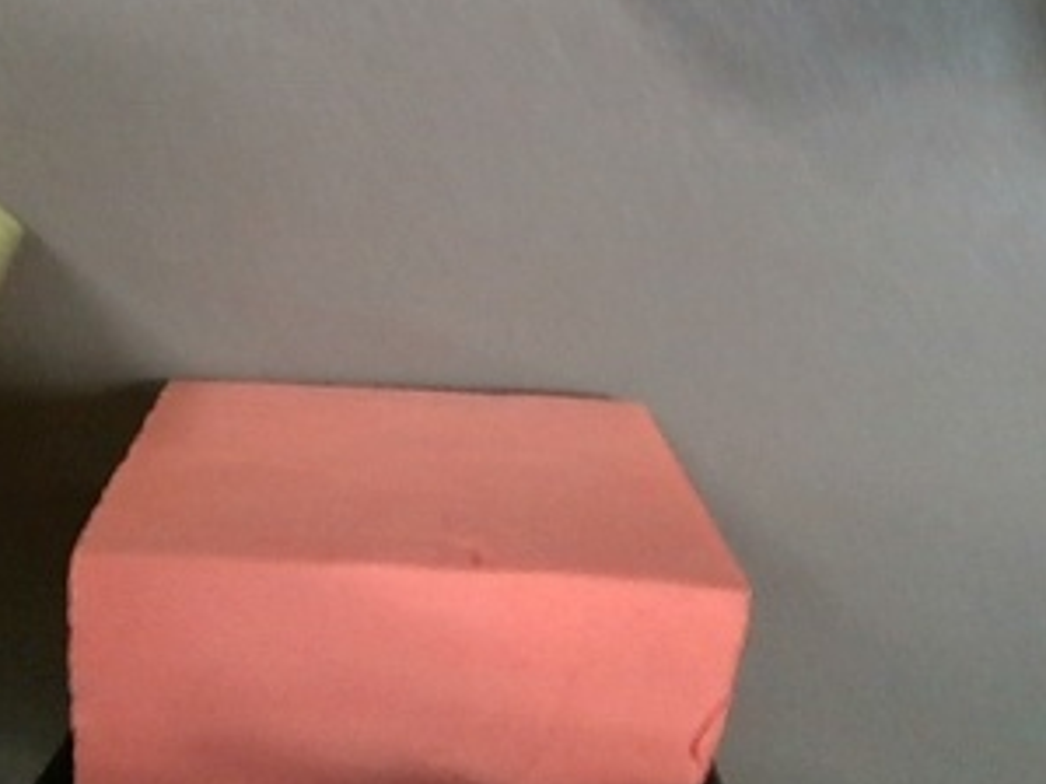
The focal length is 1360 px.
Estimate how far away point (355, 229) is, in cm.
17.4
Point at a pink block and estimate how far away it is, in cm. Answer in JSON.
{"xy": [407, 645], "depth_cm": 12.1}
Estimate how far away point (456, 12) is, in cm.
17.0
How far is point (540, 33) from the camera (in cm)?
17.2
